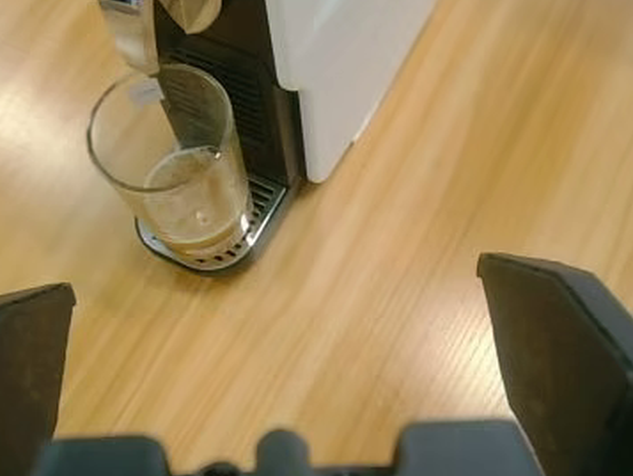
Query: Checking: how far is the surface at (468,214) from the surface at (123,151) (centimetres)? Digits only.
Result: 21.4
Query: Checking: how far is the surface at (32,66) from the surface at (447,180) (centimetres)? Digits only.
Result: 33.5
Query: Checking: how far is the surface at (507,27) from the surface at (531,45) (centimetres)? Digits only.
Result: 2.2
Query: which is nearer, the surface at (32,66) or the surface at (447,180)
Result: surface at (447,180)
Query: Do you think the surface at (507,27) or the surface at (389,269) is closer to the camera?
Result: surface at (389,269)
